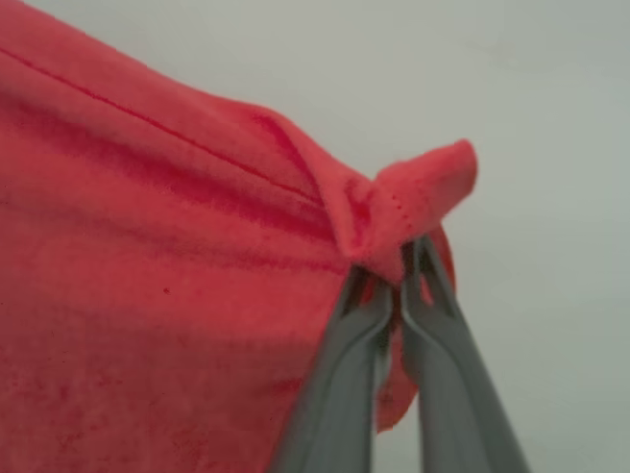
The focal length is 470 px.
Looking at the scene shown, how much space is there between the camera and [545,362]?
390 mm

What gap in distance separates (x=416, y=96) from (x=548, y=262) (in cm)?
17.0

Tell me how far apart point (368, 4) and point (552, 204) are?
8.16 inches

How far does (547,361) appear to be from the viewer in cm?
39.0

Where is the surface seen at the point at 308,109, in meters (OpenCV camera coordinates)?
(-0.004, -0.100, 0.371)

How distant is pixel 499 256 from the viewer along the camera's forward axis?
36.7cm

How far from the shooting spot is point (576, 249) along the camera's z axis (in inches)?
13.68

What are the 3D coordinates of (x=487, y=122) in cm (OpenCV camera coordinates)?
(12.9, -8.6, 33.6)

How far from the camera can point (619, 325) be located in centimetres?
36.0

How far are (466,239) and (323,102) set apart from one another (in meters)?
0.16

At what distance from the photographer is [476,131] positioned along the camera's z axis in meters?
0.34

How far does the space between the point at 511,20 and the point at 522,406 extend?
331mm

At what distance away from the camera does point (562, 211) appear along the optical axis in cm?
34.1

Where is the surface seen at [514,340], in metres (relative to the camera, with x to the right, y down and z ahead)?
(0.172, 0.091, 0.390)

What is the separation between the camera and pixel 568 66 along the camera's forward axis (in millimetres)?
309

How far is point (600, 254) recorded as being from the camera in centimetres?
34.4
